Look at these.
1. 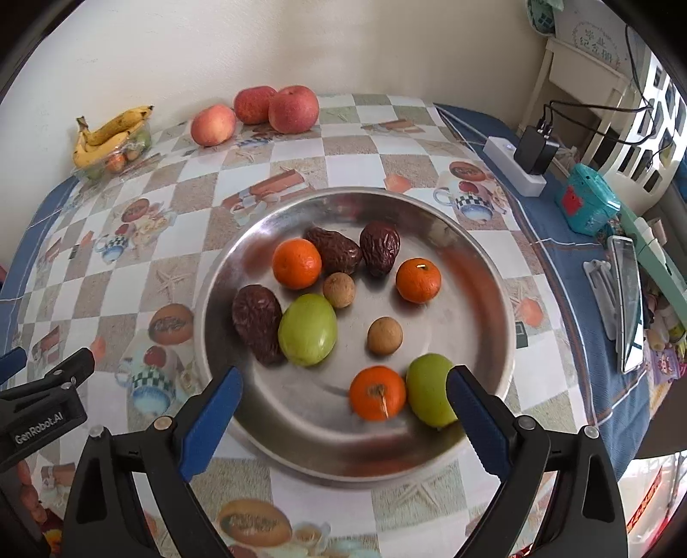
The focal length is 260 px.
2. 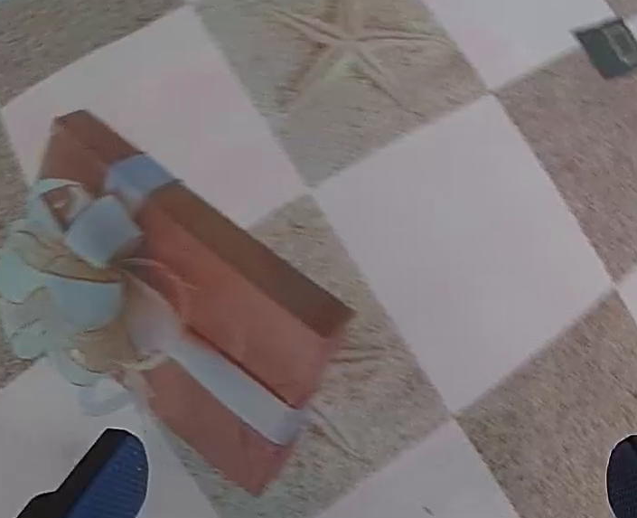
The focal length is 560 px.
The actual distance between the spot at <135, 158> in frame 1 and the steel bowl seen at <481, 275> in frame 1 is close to 23.9 in.
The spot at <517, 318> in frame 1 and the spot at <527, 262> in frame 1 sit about 3.0 in from each other.
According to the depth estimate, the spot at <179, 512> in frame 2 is 4.9 in from the camera.
